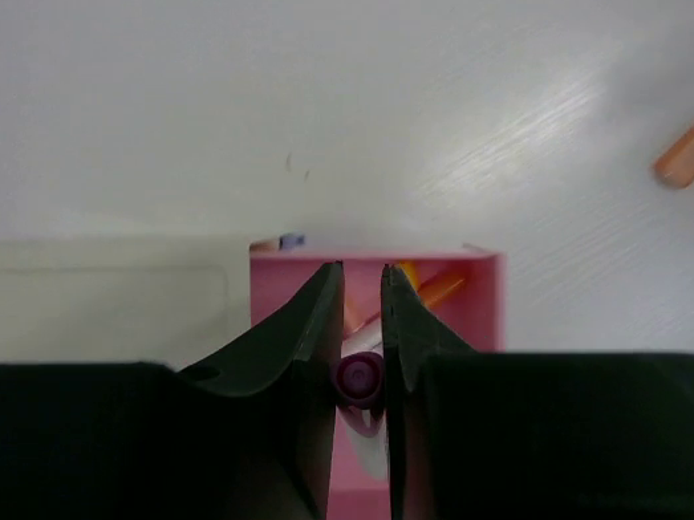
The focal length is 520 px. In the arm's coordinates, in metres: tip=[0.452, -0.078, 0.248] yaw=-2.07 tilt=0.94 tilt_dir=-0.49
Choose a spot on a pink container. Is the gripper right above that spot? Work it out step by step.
Pink container: at (358, 503)
Going straight down, the gripper lands at: (377, 257)
Error right in the picture ~ -0.010 m
Error up in the picture ~ -0.132 m
Picture right, in the arm's axes = (cos(yaw), sin(yaw)) = (cos(-2.07), sin(-2.07)) = (-0.479, -0.878)
Picture up, in the arm's axes = (-sin(yaw), cos(yaw)) = (0.878, -0.479)
Move = error right * picture right + error up * picture up = -0.010 * (-0.479, -0.878) + (-0.132) * (0.878, -0.479) = (-0.111, 0.072) m
Goal = tip + move = (0.452, -0.078) + (-0.111, 0.072) = (0.341, -0.006) m
Distance to move = sqrt((-0.111)**2 + 0.072**2) = 0.132 m
Lined up (within 0.02 m)? 0.132 >= 0.02, so no
